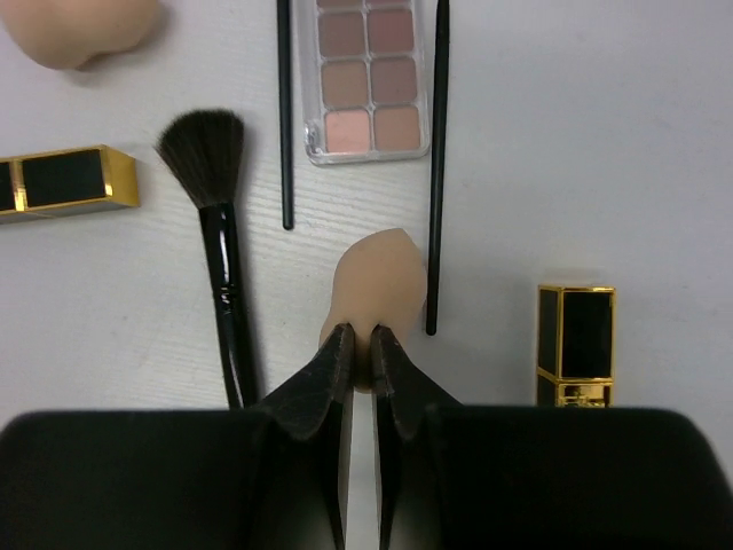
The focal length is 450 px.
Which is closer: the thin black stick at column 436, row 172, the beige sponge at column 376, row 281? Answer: the beige sponge
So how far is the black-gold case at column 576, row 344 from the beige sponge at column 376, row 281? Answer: around 0.084 m
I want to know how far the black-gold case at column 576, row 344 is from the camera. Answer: around 0.175 m
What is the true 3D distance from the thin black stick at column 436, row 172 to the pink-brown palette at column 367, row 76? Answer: around 0.052 m
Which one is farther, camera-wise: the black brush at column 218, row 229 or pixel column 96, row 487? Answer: the black brush at column 218, row 229
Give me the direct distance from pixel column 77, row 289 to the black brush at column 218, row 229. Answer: around 0.072 m
